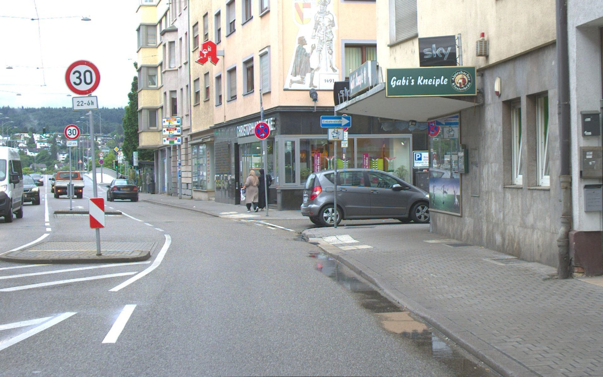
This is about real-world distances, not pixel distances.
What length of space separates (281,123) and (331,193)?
11.3m

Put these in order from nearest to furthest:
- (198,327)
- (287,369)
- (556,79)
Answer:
(287,369) < (198,327) < (556,79)

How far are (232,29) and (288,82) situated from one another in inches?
514

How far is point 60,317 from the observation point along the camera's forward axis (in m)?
11.5

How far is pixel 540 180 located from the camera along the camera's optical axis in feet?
53.1

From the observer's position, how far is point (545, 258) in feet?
52.0

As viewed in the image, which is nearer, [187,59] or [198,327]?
[198,327]

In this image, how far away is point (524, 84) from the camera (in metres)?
16.7

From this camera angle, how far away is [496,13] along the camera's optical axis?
59.4 ft

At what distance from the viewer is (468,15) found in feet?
65.4

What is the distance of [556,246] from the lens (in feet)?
50.4

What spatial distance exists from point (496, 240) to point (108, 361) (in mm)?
11095

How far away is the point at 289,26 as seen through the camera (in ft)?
130

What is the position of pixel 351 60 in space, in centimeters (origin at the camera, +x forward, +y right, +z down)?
(4017, 194, -459)

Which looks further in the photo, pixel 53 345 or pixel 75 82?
pixel 75 82

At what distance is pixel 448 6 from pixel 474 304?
1007 cm

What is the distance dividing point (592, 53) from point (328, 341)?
5873mm

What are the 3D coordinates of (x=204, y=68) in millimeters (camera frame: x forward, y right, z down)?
(62277, -5494, -6704)

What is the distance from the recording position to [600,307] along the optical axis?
11.4 m

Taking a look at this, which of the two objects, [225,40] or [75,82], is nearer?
[75,82]

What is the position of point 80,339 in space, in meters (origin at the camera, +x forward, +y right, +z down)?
(9.87, -2.01, 1.41)

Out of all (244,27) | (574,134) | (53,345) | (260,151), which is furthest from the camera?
(244,27)

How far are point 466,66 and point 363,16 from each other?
2064 centimetres
